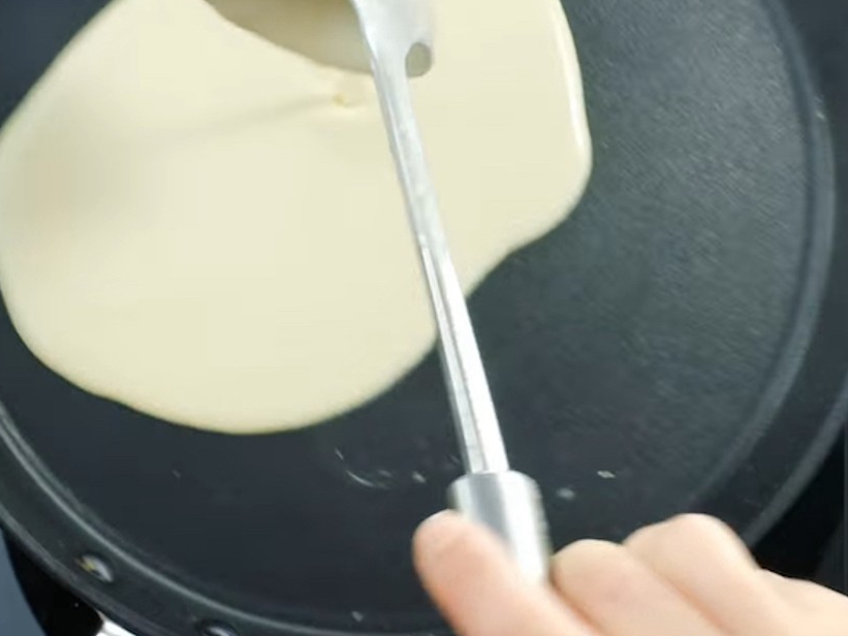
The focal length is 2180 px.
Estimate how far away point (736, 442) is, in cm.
59.7
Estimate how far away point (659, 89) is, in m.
0.61
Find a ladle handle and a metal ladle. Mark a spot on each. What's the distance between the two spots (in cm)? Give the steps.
Ladle handle: at (438, 274), depth ~ 53.3 cm
Metal ladle: at (388, 38), depth ~ 57.9 cm
Difference across the image ~ 6.1 cm
Depth difference = 57.9 - 53.3 = 4.6 cm
Distance = sqrt(difference across the image**2 + depth difference**2) = sqrt(6.1**2 + 4.6**2) = 7.6 cm
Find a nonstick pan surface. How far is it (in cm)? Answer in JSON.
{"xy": [573, 322], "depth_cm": 59.7}
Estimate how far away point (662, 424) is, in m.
0.59
